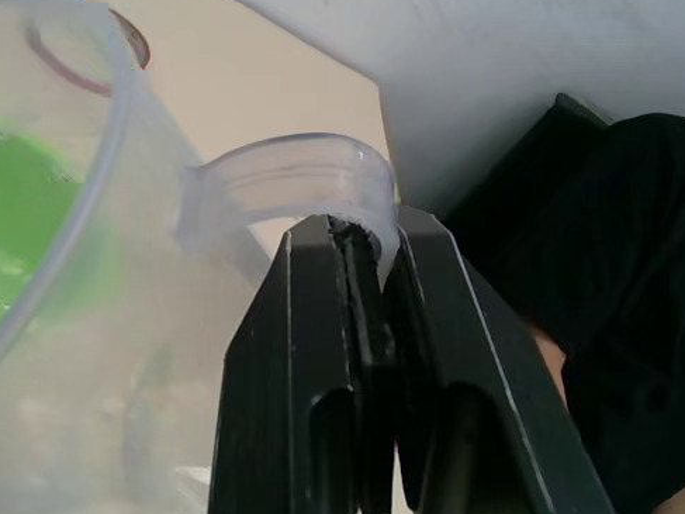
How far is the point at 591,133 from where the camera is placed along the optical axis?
32.34 inches

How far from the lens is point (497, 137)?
2.830 ft

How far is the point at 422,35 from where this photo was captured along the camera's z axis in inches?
26.84

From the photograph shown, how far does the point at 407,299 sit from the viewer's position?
6.7 centimetres

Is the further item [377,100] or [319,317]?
[377,100]

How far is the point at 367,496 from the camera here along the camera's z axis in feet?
0.216

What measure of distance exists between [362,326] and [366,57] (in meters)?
0.685

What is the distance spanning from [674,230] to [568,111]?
21.5 centimetres

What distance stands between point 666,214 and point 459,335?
0.799 metres

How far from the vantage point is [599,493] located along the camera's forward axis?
0.205 feet

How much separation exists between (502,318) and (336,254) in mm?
22

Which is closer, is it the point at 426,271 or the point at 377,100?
the point at 426,271

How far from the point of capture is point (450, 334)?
0.062 m

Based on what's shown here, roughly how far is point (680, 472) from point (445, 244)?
93.4cm

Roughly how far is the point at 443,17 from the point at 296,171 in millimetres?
653

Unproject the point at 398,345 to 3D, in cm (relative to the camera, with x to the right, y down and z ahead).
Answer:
(0.7, 1.0, 6.6)

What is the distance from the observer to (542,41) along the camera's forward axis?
28.32 inches

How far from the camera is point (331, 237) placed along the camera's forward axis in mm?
76

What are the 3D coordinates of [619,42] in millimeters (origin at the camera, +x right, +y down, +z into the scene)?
(365, -282, 738)

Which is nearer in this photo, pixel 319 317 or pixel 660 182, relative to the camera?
pixel 319 317

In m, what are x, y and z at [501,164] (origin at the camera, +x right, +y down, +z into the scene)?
(0.252, -0.149, 0.893)
